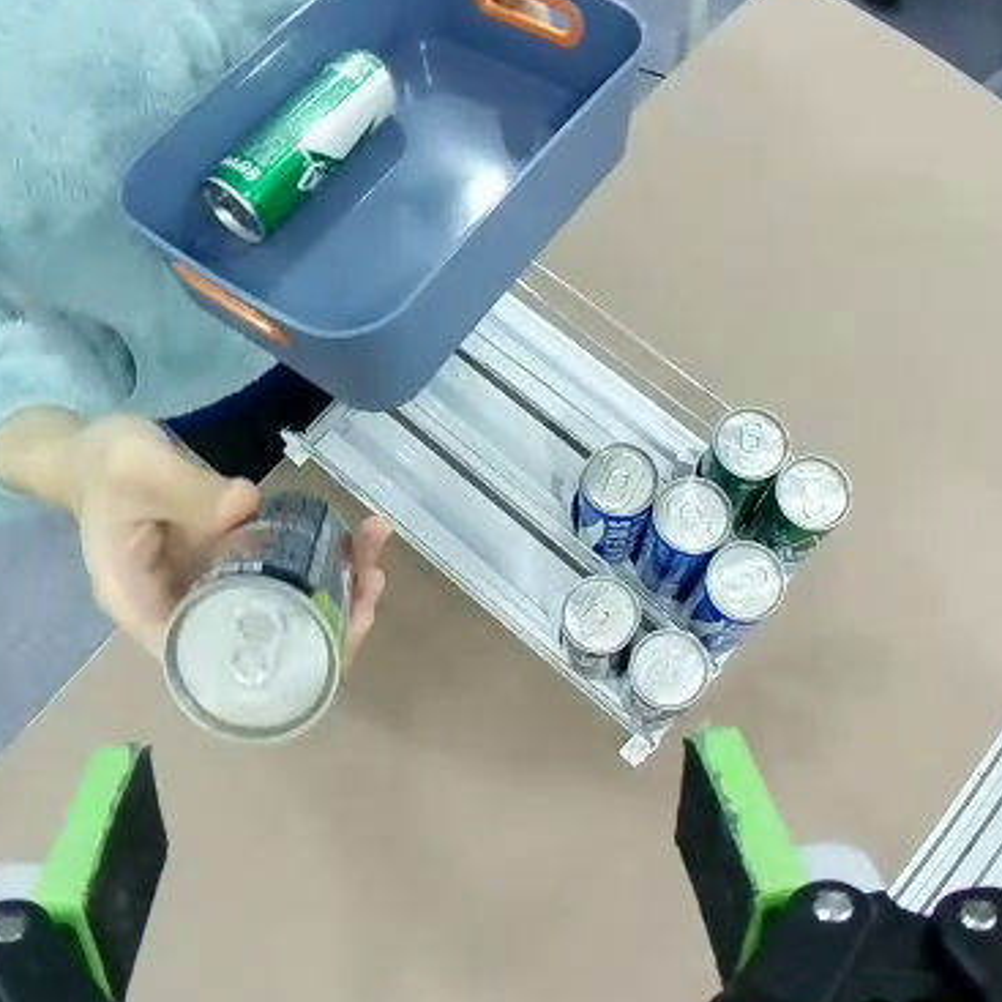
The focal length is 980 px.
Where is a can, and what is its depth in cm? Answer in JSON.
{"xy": [293, 154], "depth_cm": 55.9}
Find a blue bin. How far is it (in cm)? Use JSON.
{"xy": [506, 129], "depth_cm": 61.4}
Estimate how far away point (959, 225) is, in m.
0.819
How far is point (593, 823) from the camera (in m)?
0.686
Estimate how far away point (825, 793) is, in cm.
67.0
